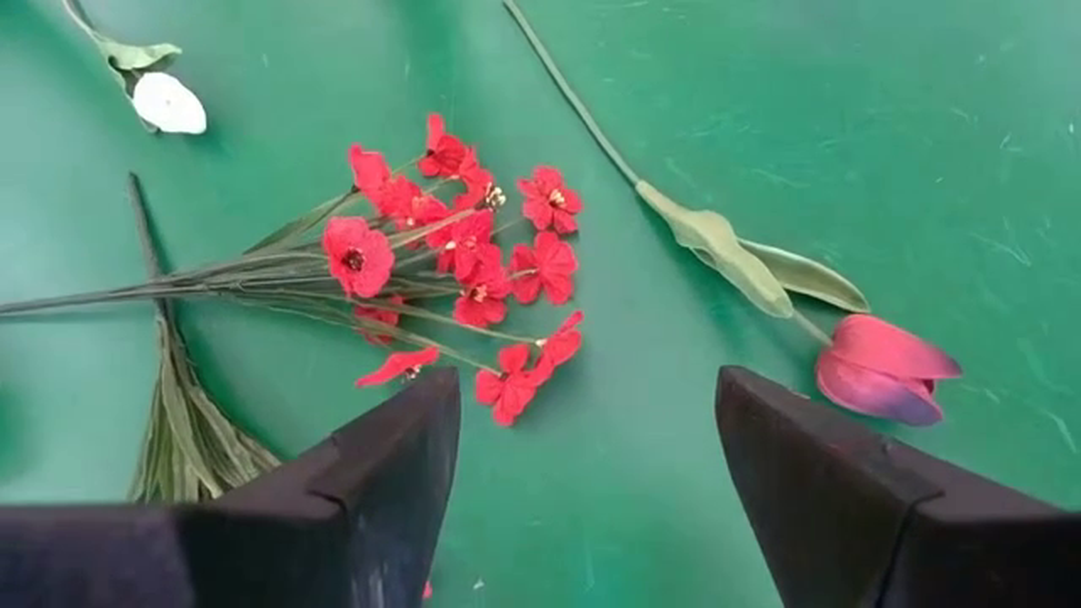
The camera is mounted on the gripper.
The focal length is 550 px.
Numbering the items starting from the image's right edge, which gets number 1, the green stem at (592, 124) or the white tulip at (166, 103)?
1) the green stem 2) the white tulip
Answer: 1
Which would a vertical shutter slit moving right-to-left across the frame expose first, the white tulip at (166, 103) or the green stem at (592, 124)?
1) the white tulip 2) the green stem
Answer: 2
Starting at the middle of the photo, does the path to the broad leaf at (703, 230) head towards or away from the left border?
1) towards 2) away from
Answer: 2
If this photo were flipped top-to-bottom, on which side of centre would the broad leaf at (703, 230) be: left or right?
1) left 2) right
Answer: 2
